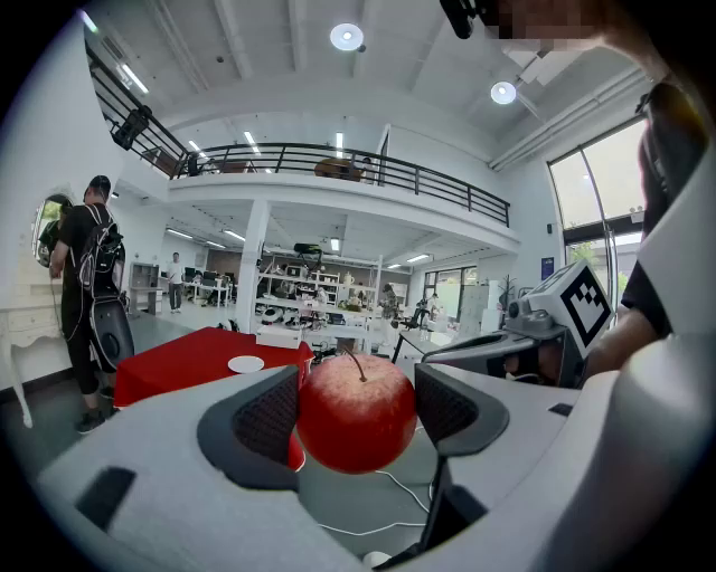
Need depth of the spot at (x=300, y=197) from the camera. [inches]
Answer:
roughly 97.2in
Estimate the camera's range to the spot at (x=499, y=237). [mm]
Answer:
roughly 2981mm
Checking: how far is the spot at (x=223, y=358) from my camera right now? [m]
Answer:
roughly 0.618m
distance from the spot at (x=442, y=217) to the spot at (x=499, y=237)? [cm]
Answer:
roughly 157.1cm
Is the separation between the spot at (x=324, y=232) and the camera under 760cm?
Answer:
yep
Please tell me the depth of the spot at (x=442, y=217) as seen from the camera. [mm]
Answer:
roughly 2772mm
